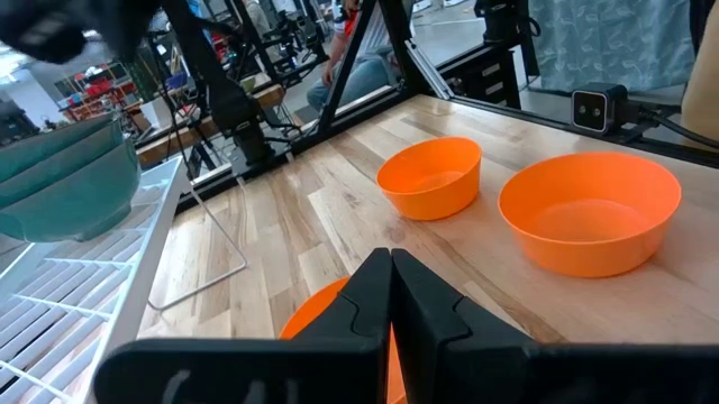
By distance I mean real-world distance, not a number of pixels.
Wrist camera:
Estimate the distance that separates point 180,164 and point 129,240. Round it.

around 11 centimetres

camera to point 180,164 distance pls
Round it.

around 36 centimetres

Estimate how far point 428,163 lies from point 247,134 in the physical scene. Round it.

around 40 centimetres

